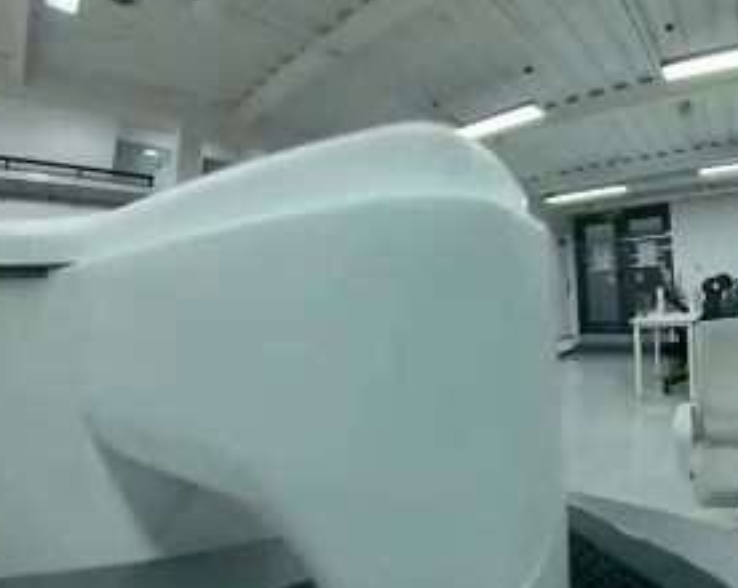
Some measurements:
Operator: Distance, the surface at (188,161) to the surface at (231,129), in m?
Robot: 0.54
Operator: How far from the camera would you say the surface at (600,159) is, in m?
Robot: 4.20
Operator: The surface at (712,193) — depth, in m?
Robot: 3.43
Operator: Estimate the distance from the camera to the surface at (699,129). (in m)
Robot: 3.27
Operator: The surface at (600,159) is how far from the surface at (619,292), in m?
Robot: 1.70
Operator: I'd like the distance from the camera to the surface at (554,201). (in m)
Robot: 4.44
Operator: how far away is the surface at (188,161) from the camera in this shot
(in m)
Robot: 3.68
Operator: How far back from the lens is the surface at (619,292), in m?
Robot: 4.00
